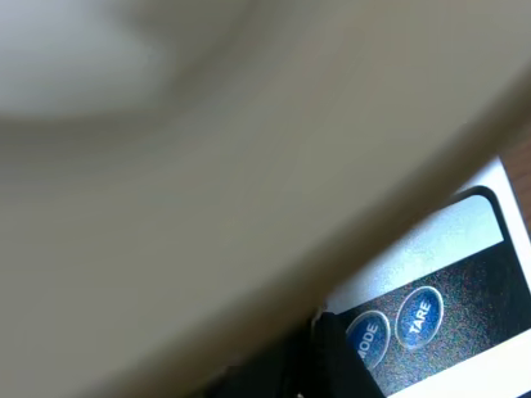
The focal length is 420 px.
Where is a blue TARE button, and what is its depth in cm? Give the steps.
Position in the image: (421, 311)
Opposite edges: (407, 347), (431, 288)
Size in the image = √((431 - 407)² + (347 - 288)²) = 64 px
Actual size ≈ 1.5 cm
Depth = focal length × actual size / size in the image = 420 × 1.5 / 64 = 9.8 cm
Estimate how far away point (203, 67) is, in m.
0.125
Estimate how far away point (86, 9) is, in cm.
12.5
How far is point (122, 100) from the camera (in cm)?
12.2
